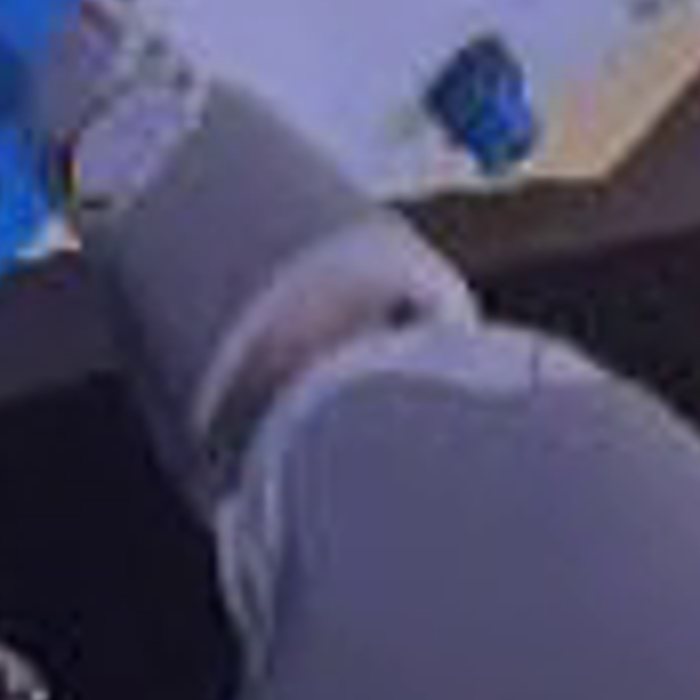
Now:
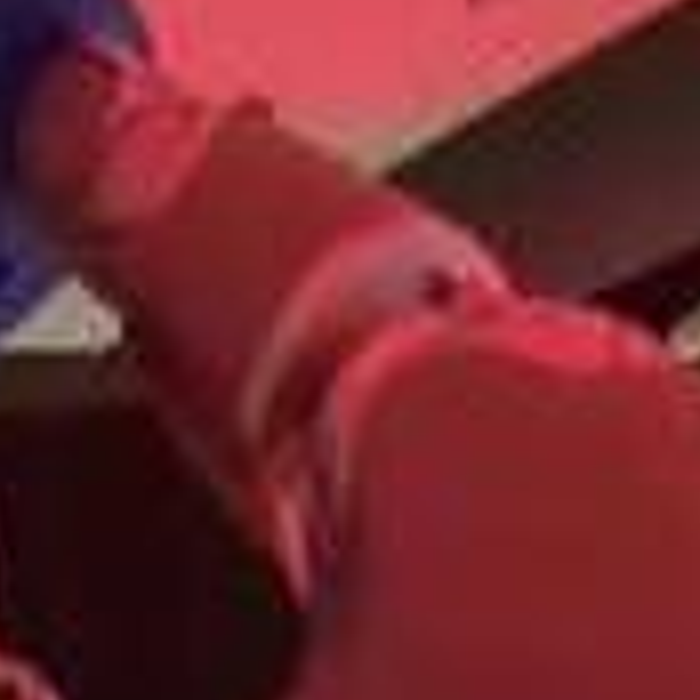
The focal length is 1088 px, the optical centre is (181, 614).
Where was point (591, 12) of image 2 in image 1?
out of view
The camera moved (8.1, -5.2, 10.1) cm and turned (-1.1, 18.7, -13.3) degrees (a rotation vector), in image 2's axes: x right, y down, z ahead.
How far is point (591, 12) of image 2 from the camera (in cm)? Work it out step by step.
Match in image 1: out of view, so can't triangulate
Estimated depth ≈ 20.0 cm
